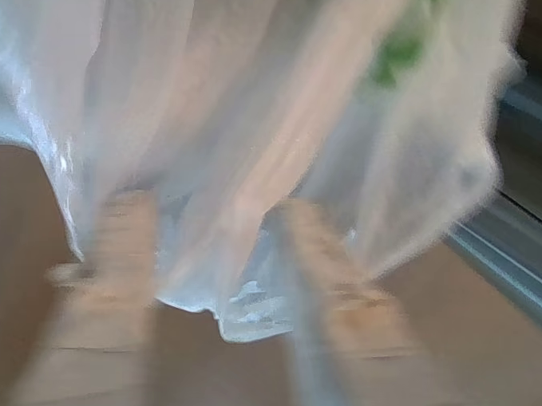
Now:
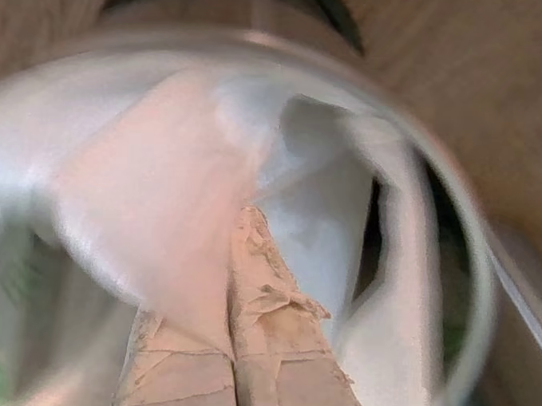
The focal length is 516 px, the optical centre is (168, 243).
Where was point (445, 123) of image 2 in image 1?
out of view
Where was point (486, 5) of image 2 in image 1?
out of view
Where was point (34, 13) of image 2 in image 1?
out of view
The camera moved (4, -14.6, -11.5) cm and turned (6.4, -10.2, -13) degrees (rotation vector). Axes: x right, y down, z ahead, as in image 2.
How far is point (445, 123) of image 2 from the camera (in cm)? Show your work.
In image 1: out of view, so can't triangulate
Depth by eye ≈ 44.4 cm
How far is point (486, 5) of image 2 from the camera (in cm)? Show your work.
In image 1: out of view, so can't triangulate
Depth by eye ≈ 38.5 cm
